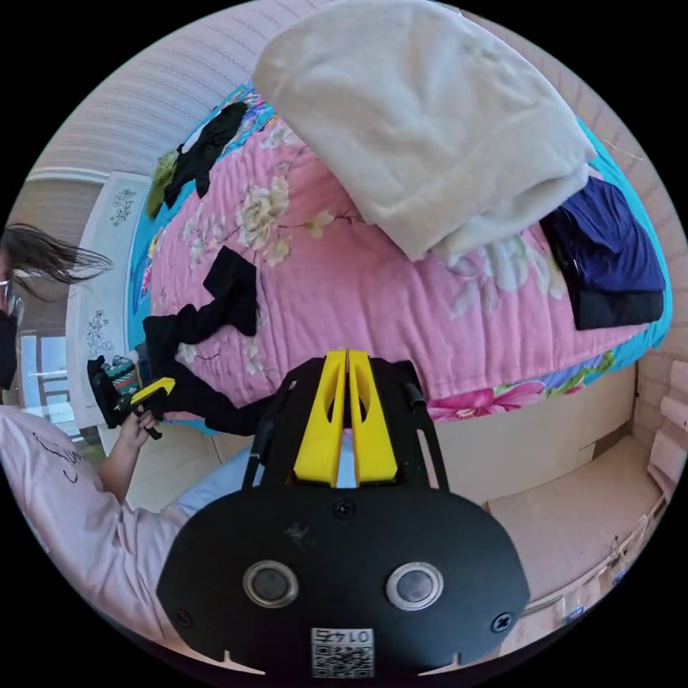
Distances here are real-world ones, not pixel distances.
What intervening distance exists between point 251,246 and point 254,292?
102 millimetres

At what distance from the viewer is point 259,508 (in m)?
0.043

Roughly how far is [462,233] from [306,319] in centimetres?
23.1

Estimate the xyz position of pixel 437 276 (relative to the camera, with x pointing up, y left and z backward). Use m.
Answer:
(0.091, -0.111, -0.219)

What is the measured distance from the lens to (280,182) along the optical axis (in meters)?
0.298

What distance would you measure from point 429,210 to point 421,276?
110 mm

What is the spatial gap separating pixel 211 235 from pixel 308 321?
1.289ft

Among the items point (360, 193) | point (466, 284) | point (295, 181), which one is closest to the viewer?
point (360, 193)

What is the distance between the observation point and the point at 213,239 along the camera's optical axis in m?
0.391

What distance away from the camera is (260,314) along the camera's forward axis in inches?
13.22

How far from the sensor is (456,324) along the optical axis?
0.712 feet

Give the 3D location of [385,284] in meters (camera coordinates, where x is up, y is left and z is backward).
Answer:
(0.086, -0.052, -0.245)

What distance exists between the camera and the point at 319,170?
26.5cm

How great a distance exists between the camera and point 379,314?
25.2 centimetres

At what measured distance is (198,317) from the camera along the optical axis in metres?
0.400

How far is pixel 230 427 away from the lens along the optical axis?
362mm

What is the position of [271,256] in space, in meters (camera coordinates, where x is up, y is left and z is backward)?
(0.165, 0.127, -0.314)

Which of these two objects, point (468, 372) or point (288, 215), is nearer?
point (468, 372)

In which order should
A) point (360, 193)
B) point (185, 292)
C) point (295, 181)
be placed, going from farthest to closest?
point (185, 292)
point (295, 181)
point (360, 193)

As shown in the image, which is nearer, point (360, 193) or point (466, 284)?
point (360, 193)

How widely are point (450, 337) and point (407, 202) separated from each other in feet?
0.508

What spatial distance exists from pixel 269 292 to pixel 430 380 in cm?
28.3

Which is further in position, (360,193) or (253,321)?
(253,321)
